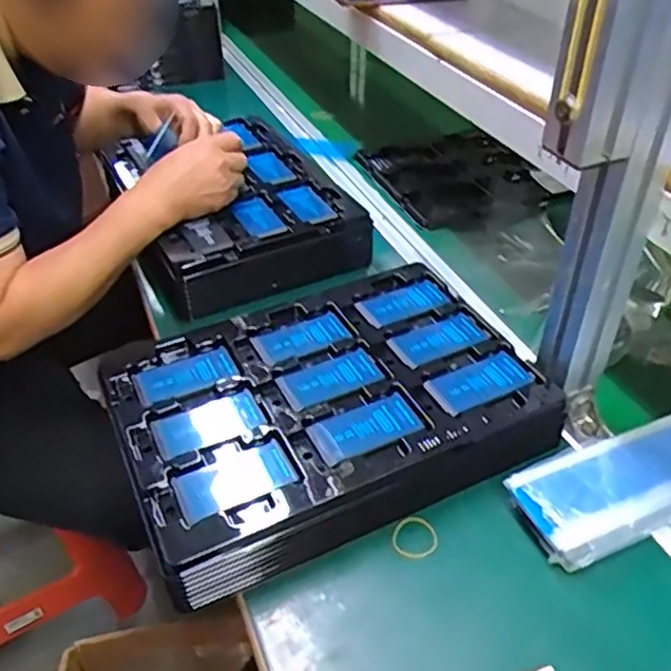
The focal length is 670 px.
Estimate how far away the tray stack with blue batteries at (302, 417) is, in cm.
58.1
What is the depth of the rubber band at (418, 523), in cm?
50.8
